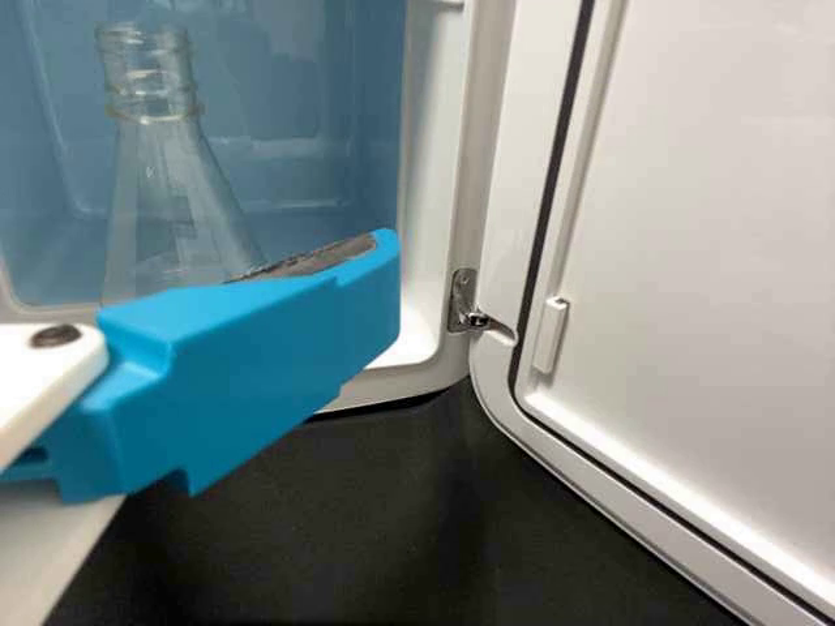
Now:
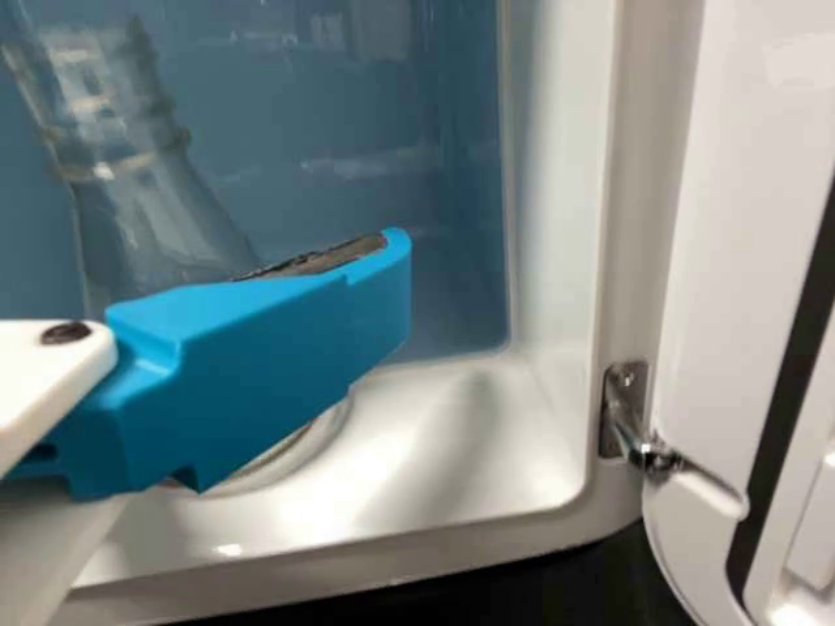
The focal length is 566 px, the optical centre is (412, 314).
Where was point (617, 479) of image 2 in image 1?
[457, 346]
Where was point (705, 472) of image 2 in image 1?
[499, 326]
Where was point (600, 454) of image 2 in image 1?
[448, 329]
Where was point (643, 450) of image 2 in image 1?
[470, 315]
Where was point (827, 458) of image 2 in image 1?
[547, 300]
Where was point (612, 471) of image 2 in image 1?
[454, 340]
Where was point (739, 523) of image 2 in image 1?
[513, 349]
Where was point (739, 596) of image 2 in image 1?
[513, 393]
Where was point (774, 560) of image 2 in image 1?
[527, 363]
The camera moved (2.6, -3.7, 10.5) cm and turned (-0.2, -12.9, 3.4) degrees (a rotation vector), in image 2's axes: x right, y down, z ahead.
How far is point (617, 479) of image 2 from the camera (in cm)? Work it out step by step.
Same point in image 1: (457, 346)
Lens distortion: small
Corrected for the turn = (457, 346) rotated by (0.2, 12.9, -3.4) degrees = (592, 339)
Shift in y = 339 - 479 = -140 px
Pixels from centre = 339 - 314 = 25 px
Depth = (focal length · move down - pixels from centre · move ahead) / shift = (566 · (-3.7) - 25 · 10.5) / (-140) = (-2094.2 - 262.5) / (-140) = -2356.7 / (-140) = 16.8 cm
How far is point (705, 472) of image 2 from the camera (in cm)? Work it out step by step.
Same point in image 1: (499, 326)
Lens distortion: small
Corrected for the turn = (499, 326) rotated by (0.2, 12.9, -3.4) degrees = (637, 315)
Shift in y = 315 - 472 = -157 px
Pixels from centre = 315 - 314 = 1 px
Depth = (focal length · move down - pixels from centre · move ahead) / shift = (566 · (-3.7) - 1 · 10.5) / (-157) = (-2094.2 - 10.5) / (-157) = -2104.7 / (-157) = 13.4 cm
